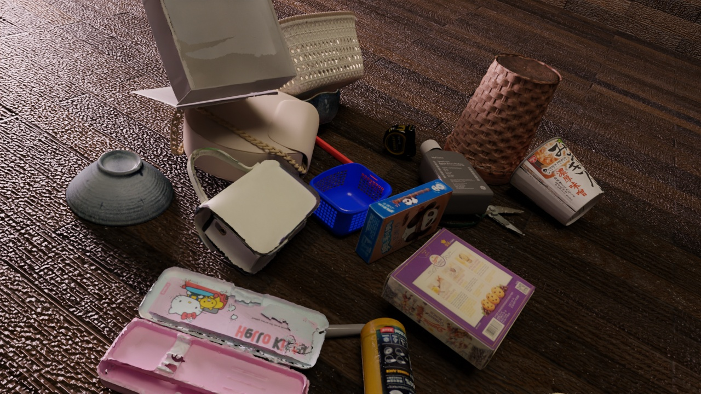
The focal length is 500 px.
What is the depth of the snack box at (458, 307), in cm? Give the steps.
Edges: (390, 272), (499, 347)
True size: about 16.6 cm
Size in pixels = sqrt((499 - 390)^2 + (347 - 272)^2) = 132 px
Distance from the camera = focal length * true size / size in pixels = 500 * 16.6 / 132 = 62.9 cm
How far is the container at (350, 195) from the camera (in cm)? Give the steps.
Edges: (368, 169), (321, 222)
True size: about 10.8 cm
Size in pixels = sqrt((368 - 321)^2 + (222 - 169)^2) = 71 px
Distance from the camera = focal length * true size / size in pixels = 500 * 10.8 / 71 = 76.1 cm
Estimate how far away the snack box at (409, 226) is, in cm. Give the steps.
Edges: (358, 239), (451, 194)
True size: about 15.0 cm
Size in pixels = sqrt((451 - 358)^2 + (239 - 194)^2) = 103 px
Distance from the camera = focal length * true size / size in pixels = 500 * 15.0 / 103 = 72.8 cm
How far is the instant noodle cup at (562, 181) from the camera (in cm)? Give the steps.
Edges: (529, 153), (581, 217)
True size: about 14.7 cm
Size in pixels = sqrt((581 - 529)^2 + (217 - 153)^2) = 82 px
Distance from the camera = focal length * true size / size in pixels = 500 * 14.7 / 82 = 89.6 cm
